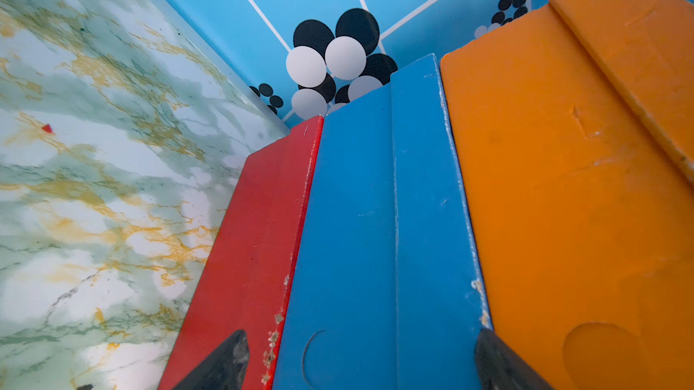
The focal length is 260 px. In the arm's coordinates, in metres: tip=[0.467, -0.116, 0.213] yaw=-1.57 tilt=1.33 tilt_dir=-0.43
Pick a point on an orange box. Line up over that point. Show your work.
Orange box: pixel (579, 121)
Going straight down, the gripper lands at: (110, 364)
Offset right in the picture ≈ 0.032 m
Offset up in the picture ≈ 0.087 m
Picture right, in the arm's axes = (cos(yaw), sin(yaw)) = (cos(-1.57), sin(-1.57)) = (0.001, -1.000)
Picture up, in the arm's axes = (-sin(yaw), cos(yaw)) = (1.000, 0.001)
Move = offset right × picture right + offset up × picture up = 0.032 × (0.001, -1.000) + 0.087 × (1.000, 0.001) = (0.087, -0.032) m
Target = tip + move = (0.467, -0.116) + (0.087, -0.032) = (0.554, -0.148) m
Distance to move = √(0.087² + (-0.032)²) = 0.093 m
Lined up already (within 0.02 m)? 0.093 ≥ 0.02, so no
